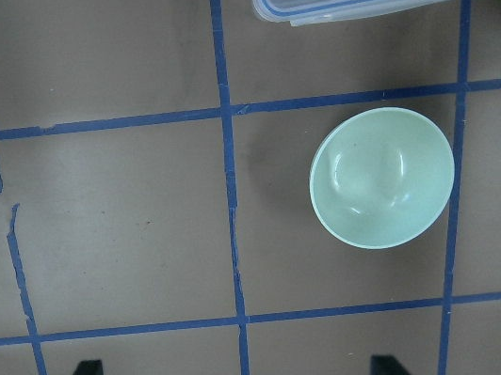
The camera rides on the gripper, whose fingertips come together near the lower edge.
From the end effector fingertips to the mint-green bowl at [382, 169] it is 358 mm.
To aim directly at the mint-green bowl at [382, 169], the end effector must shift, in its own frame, up.
